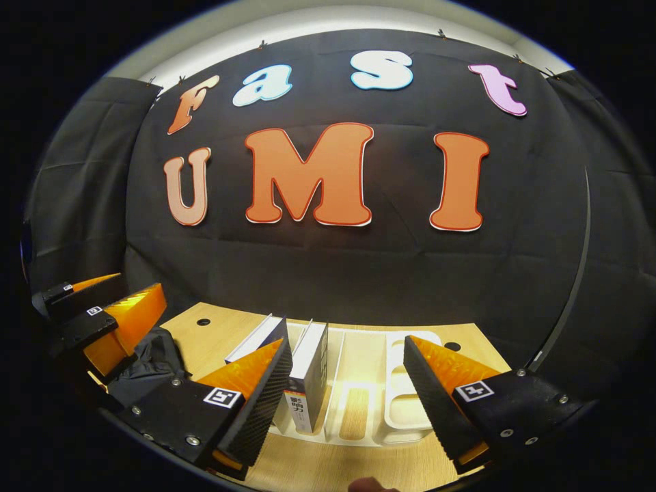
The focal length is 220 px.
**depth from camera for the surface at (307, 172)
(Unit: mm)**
Approximately 524 mm.

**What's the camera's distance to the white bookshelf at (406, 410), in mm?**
Approximately 218 mm.

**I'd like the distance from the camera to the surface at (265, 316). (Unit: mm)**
Approximately 748 mm.

